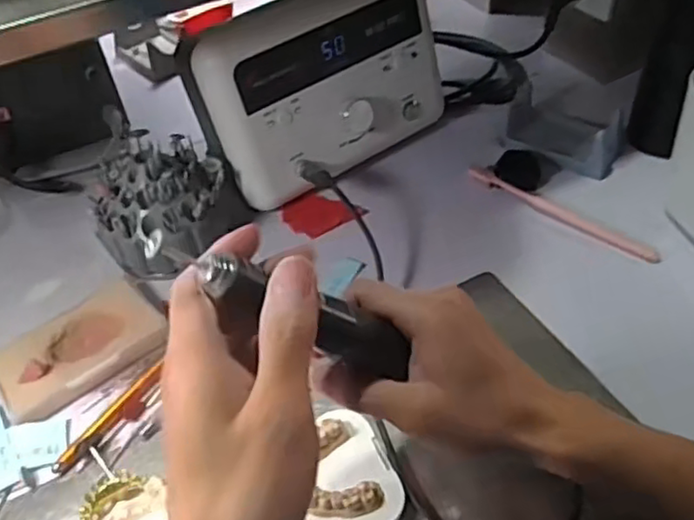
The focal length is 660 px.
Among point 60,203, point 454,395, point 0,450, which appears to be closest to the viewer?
point 454,395

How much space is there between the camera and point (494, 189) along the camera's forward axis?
0.571m

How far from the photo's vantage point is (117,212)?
510mm

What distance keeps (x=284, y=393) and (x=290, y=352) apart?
0.60 inches

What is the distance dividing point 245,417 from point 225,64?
343mm

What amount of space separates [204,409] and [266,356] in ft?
0.093

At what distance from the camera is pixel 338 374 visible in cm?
33.2

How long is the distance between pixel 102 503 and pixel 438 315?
0.689 feet

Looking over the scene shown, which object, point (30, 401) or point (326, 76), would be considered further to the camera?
point (326, 76)

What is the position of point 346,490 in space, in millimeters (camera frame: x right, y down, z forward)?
(-1, 133, 380)

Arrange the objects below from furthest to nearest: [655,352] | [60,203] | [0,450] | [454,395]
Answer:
[60,203] → [655,352] → [0,450] → [454,395]

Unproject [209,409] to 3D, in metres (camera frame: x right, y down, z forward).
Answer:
(-0.049, 0.053, 0.233)

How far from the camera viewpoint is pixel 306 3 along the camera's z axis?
1.782 feet

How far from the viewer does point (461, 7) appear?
0.822 m

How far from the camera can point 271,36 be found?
51.5 centimetres

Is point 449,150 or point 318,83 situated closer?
point 318,83

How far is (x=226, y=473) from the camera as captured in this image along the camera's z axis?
0.223 metres

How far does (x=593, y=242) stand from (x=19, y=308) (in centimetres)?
45.6

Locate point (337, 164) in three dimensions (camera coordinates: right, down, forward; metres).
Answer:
(-0.008, -0.084, 0.585)

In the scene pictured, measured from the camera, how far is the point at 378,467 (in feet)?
1.311

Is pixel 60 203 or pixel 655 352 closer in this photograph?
pixel 655 352

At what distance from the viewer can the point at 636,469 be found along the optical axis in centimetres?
30.8

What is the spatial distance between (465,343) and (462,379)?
1.7 cm
